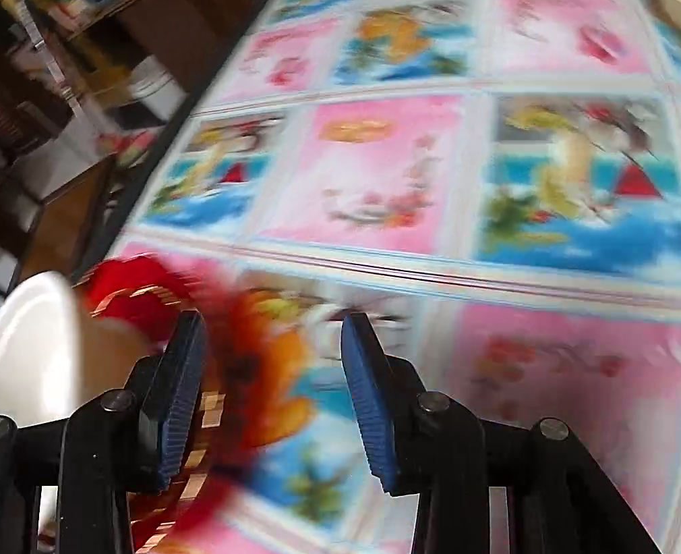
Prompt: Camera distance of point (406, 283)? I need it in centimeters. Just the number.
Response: 21.7

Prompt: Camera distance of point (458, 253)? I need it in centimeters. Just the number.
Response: 21.2

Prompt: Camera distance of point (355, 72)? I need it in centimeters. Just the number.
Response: 31.9

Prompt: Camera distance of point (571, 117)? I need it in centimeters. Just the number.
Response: 21.7

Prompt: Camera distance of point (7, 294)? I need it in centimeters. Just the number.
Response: 86.2

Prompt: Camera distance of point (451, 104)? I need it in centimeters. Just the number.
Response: 26.1

